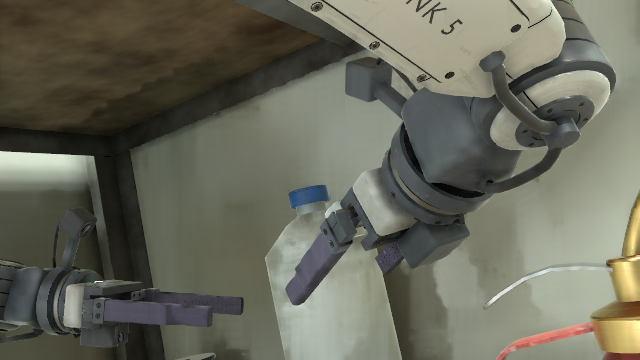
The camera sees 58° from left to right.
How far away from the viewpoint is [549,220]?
1.849ft

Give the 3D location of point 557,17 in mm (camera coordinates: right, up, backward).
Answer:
(94, 64, -228)

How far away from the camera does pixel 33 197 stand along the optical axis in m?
0.852

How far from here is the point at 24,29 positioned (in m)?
0.524

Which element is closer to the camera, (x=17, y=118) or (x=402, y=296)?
(x=402, y=296)

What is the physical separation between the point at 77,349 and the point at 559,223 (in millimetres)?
689

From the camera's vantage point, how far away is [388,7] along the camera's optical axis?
19.9 centimetres

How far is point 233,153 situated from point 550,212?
16.11 inches

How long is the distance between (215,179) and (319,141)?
6.90 inches

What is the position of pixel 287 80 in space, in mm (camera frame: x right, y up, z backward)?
(-41, 125, -726)

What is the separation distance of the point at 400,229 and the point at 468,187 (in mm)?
58

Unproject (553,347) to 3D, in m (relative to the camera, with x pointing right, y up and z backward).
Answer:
(0.227, -0.163, -0.561)

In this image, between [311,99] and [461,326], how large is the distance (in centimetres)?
31.8

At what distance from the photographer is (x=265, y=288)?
74.7cm

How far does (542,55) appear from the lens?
243 mm

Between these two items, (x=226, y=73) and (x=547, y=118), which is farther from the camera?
(x=226, y=73)

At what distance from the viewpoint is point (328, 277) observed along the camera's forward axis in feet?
1.775

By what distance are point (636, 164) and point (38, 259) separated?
0.772 meters

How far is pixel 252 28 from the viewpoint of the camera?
0.626 metres

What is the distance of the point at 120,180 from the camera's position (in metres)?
0.895

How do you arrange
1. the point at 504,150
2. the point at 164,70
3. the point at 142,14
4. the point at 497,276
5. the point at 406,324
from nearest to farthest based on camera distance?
the point at 504,150 < the point at 142,14 < the point at 497,276 < the point at 406,324 < the point at 164,70

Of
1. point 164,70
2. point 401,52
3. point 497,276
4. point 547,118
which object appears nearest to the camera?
point 401,52

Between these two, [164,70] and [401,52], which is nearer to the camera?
[401,52]
